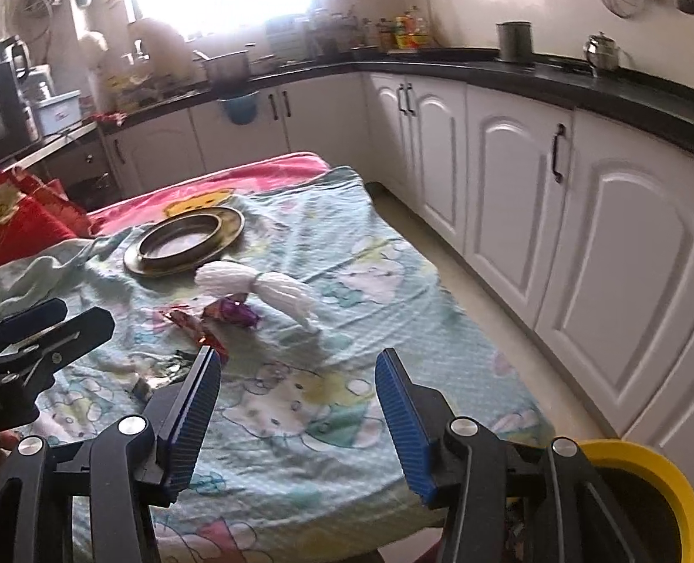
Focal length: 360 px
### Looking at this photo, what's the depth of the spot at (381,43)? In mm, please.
1799 millimetres

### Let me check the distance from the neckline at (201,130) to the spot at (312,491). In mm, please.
Not in the image

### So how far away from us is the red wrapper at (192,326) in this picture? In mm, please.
348 millimetres

